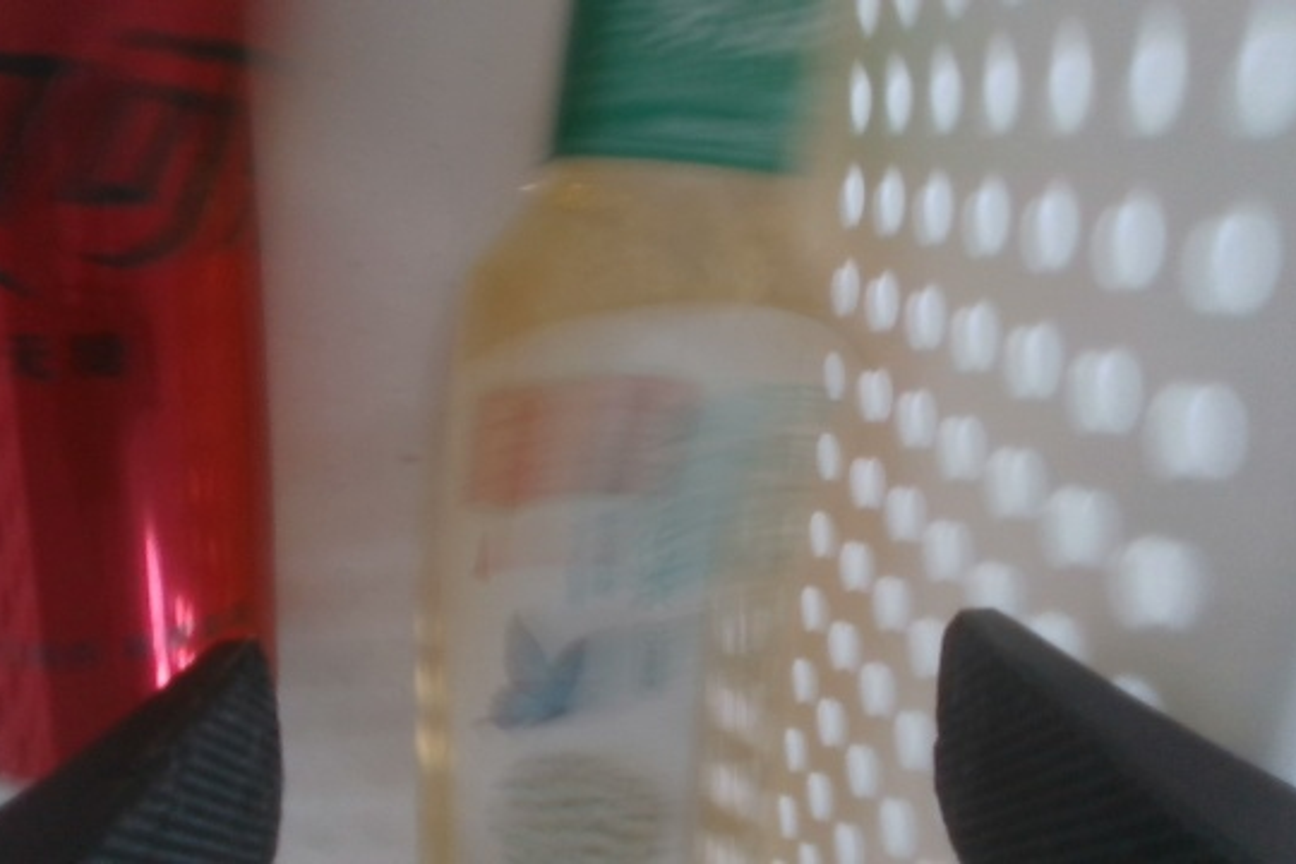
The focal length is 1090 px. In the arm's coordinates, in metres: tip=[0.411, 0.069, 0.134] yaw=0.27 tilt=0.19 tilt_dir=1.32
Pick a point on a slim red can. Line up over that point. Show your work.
Slim red can: at (66, 385)
Spot straight below the gripper: (553, 488)
Gap right in the image ≈ -0.082 m
Gap up in the image ≈ 0.029 m
Image right, in the arm's axes = (cos(yaw), sin(yaw)) = (cos(0.27), sin(0.27)) = (0.964, 0.267)
Image up, in the arm's axes = (-sin(yaw), cos(yaw)) = (-0.267, 0.964)
Move = gap right · image right + gap up · image up = -0.082 · (0.964, 0.267) + 0.029 · (-0.267, 0.964) = (-0.087, 0.006) m
Target = tip + move = (0.411, 0.069) + (-0.087, 0.006) = (0.324, 0.075) m
Distance to move = √((-0.087)² + 0.006²) = 0.087 m
Lined up to begin with (within 0.02 m)? 0.087 ≥ 0.02, so no
